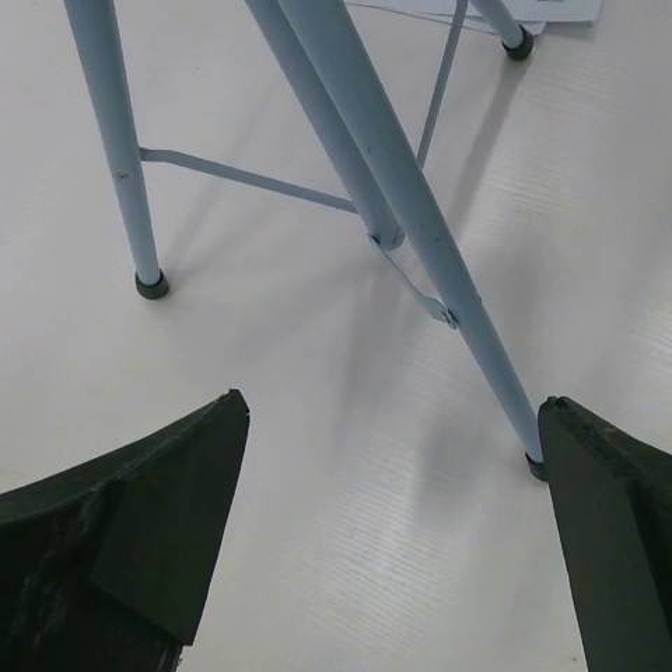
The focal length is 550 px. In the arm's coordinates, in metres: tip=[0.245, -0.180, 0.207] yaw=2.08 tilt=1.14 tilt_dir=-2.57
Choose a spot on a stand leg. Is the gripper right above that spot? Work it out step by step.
Stand leg: at (111, 69)
Where the gripper would land: (456, 455)
Error right in the image ≈ -0.097 m
Error up in the image ≈ 0.117 m
Image right, in the arm's axes = (cos(yaw), sin(yaw)) = (cos(2.08), sin(2.08)) = (-0.487, 0.873)
Image up, in the arm's axes = (-sin(yaw), cos(yaw)) = (-0.873, -0.487)
Move = error right × image right + error up × image up = -0.097 × (-0.487, 0.873) + 0.117 × (-0.873, -0.487) = (-0.055, -0.142) m
New position = tip + move = (0.245, -0.180) + (-0.055, -0.142) = (0.190, -0.322) m
Distance to move = √((-0.055)² + (-0.142)²) = 0.152 m
Lined up (within 0.02 m)? 0.152 ≥ 0.02, so no
